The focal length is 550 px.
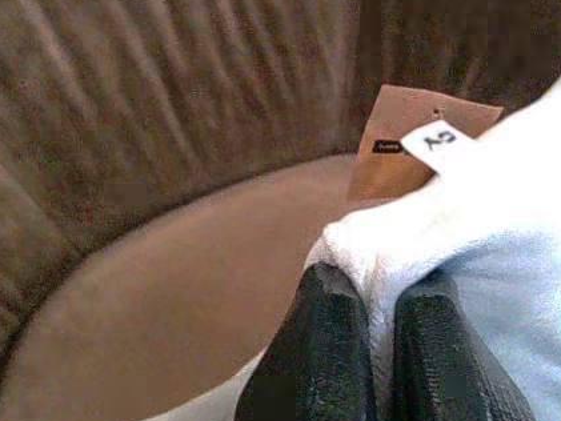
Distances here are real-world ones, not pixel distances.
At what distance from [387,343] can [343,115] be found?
53.1cm

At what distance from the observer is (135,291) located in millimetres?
508

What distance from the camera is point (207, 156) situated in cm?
56.4

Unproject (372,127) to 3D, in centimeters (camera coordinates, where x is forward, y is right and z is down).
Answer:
(14.6, 2.5, -2.2)

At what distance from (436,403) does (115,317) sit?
46.6 centimetres

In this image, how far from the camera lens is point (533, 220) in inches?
3.81

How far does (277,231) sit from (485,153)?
0.430 m

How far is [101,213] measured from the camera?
536 millimetres

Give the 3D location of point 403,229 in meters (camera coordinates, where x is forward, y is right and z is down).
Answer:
(0.090, 0.021, 0.003)

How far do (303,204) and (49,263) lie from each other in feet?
0.810

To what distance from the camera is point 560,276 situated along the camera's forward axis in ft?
0.327

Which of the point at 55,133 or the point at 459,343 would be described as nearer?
the point at 459,343

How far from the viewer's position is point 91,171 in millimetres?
510

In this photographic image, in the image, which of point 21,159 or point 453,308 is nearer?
point 453,308

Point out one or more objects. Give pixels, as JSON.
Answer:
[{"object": "brown tag", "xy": [400, 153]}]

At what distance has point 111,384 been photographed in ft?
1.445

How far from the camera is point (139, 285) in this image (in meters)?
0.511

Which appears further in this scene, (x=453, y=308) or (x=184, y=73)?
(x=184, y=73)
